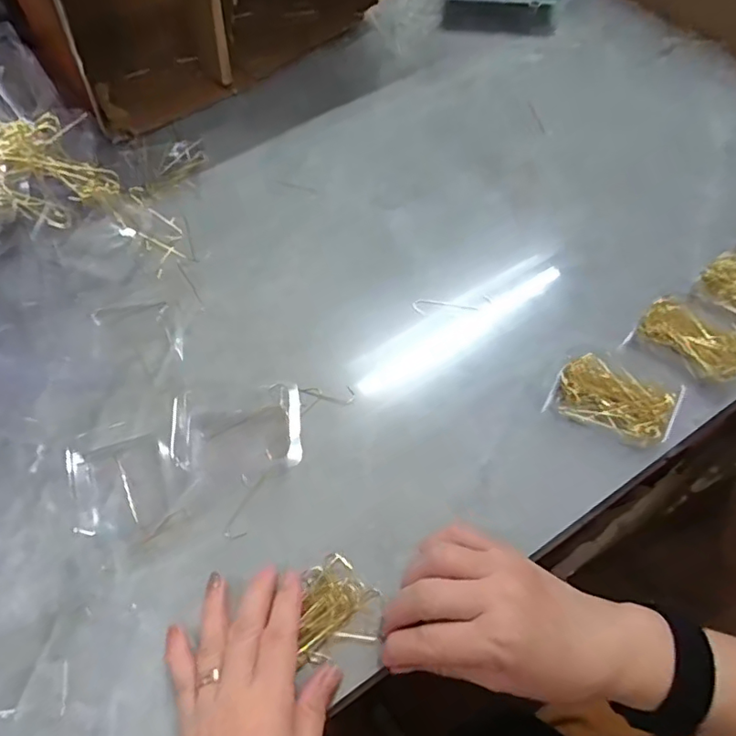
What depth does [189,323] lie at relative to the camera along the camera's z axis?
0.45 m

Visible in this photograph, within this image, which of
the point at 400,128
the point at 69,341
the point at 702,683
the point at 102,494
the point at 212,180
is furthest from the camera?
the point at 400,128

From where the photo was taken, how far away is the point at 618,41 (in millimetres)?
694

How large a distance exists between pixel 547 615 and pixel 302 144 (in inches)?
19.97

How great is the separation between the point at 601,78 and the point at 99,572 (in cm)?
72.8

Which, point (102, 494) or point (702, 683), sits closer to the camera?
point (702, 683)

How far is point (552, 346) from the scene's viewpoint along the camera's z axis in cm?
43.2

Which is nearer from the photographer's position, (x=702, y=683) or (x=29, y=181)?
(x=702, y=683)

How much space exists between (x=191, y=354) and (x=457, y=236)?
25.0 centimetres

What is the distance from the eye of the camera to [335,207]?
53.2 centimetres

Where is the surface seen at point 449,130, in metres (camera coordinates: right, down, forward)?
(0.085, -0.250, 0.611)

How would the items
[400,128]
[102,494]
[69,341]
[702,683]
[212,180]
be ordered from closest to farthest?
[702,683], [102,494], [69,341], [212,180], [400,128]

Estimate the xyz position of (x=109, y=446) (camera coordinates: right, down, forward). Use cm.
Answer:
(-18.9, 5.7, 39.0)

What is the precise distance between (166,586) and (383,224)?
1.152 feet

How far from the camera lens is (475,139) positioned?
59.1 centimetres

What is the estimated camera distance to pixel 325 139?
1.982 feet

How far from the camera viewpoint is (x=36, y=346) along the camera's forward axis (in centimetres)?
43.6

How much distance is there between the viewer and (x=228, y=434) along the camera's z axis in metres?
0.40

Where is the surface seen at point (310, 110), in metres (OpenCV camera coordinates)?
(-0.066, -0.289, 0.642)

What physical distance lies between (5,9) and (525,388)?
742 millimetres

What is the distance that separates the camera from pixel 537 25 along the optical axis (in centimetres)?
70.4

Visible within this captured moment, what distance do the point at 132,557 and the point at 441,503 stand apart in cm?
20.8

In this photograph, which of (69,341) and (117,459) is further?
(69,341)
